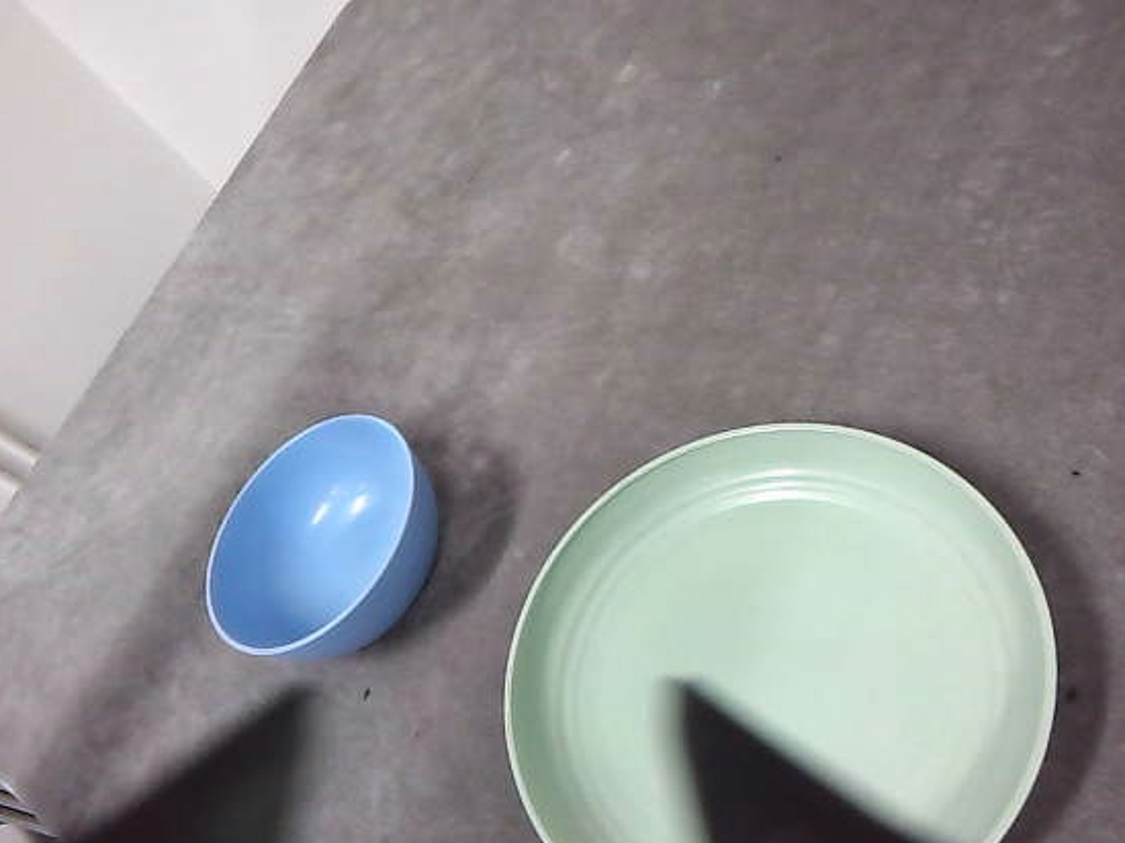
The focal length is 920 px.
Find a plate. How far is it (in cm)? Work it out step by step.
Position in the image: (821, 614)
Opposite edges: (516, 783), (1035, 572)
Span in pixels = sqrt((1035 - 516)^2 + (783 - 572)^2) = 560 px
Physical span: about 19.7 cm
Depth = focal length * physical span / span in pixels = 920 * 19.7 / 560 = 32.4 cm
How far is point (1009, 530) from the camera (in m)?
0.307
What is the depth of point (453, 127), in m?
0.696
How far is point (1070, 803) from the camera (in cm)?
28.6
